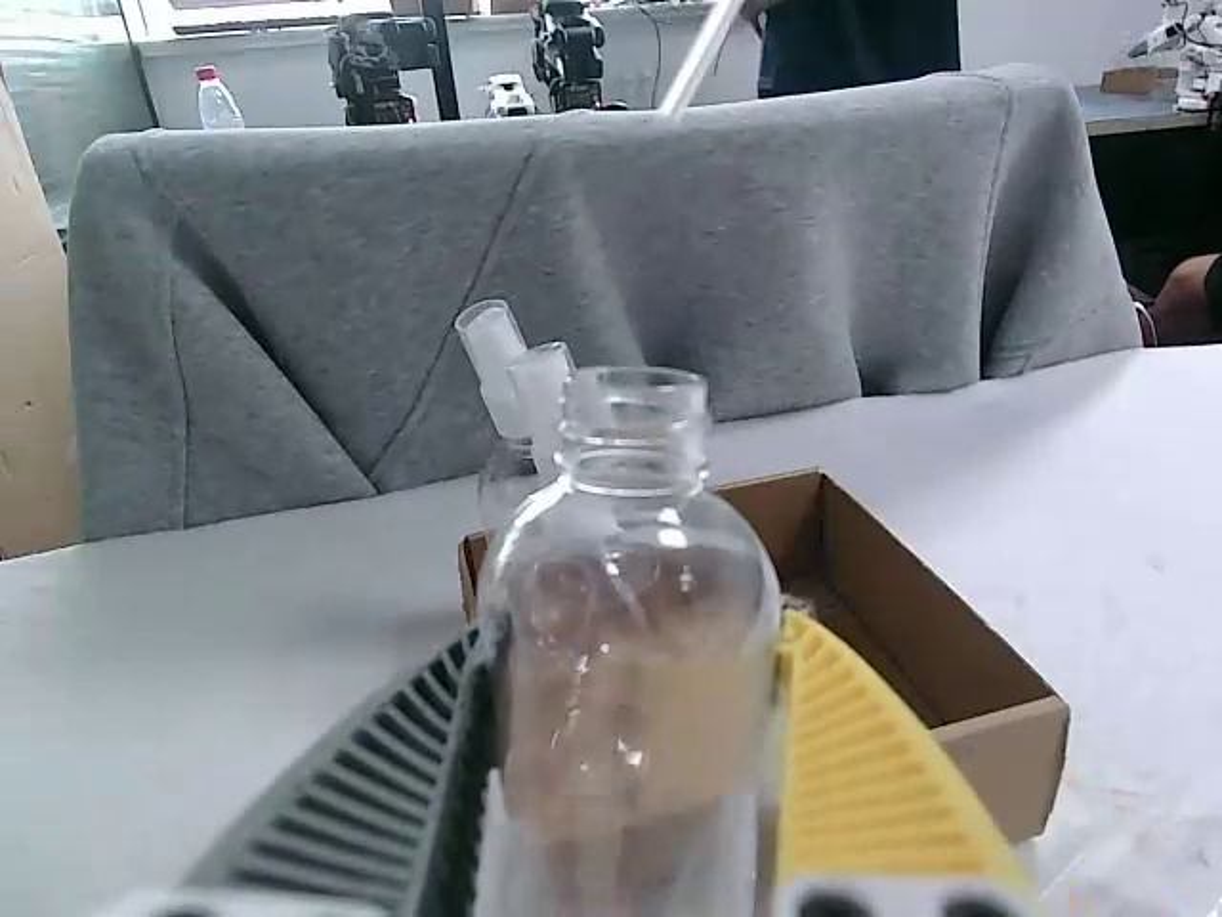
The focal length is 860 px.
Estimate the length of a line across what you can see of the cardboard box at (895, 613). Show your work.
Physical size: about 14.3 cm
Edges: (773, 477), (1055, 791)
Apparent size = sqrt((1055 - 773)^2 + (791 - 477)^2) = 422 px
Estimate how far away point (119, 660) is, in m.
0.37
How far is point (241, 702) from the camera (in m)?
0.34
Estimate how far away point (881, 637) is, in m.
0.33
